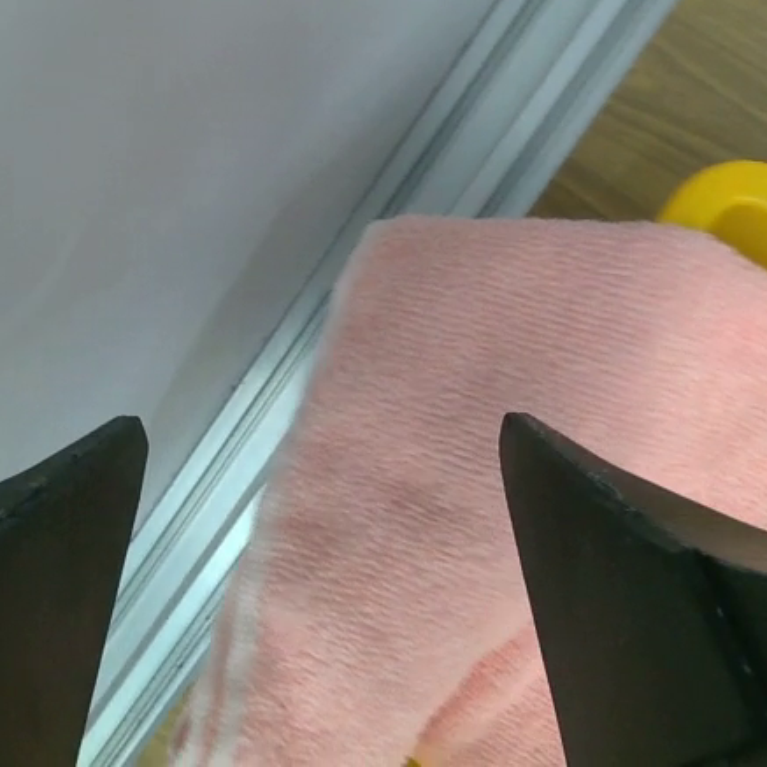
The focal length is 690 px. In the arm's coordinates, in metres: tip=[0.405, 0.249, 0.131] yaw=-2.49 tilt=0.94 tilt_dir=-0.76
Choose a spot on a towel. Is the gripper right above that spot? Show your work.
Towel: pixel (376, 643)
Where the gripper would land: (345, 416)
Error right in the image ≈ 0.007 m
Error up in the image ≈ -0.060 m
Image right, in the arm's axes = (cos(yaw), sin(yaw)) = (cos(-2.49), sin(-2.49)) = (-0.795, -0.606)
Image up, in the arm's axes = (-sin(yaw), cos(yaw)) = (0.606, -0.795)
Move = error right × image right + error up × image up = 0.007 × (-0.795, -0.606) + (-0.060) × (0.606, -0.795) = (-0.042, 0.043) m
Target = tip + move = (0.405, 0.249) + (-0.042, 0.043) = (0.363, 0.292) m
Distance to move = √((-0.042)² + 0.043²) = 0.060 m
Lined up (within 0.02 m)? 0.060 ≥ 0.02, so no
